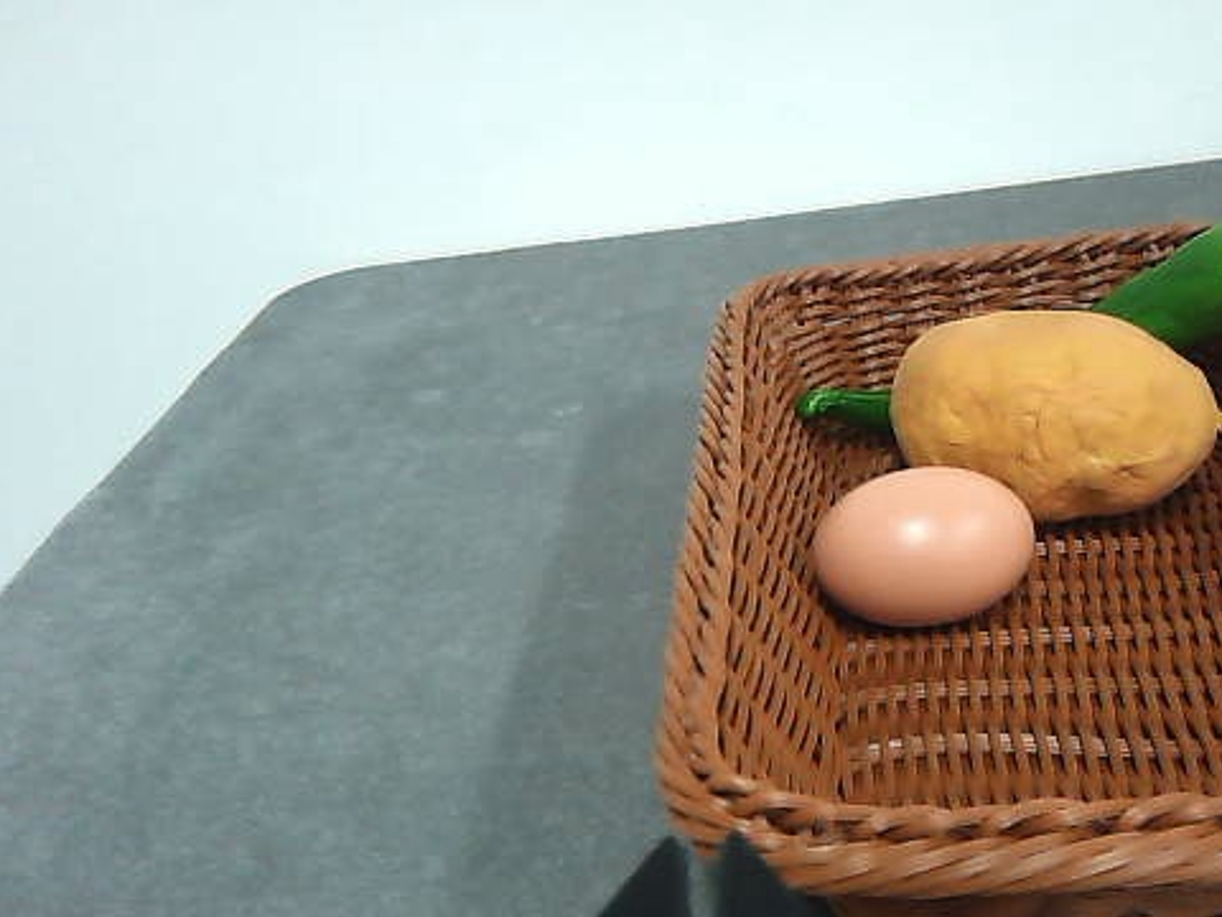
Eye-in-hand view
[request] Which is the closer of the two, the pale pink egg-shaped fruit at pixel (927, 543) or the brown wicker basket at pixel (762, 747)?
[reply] The brown wicker basket.
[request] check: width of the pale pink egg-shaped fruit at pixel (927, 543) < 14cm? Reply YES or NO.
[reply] YES.
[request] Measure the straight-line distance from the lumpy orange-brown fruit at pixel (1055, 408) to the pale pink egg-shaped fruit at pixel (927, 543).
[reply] About 5.8cm.
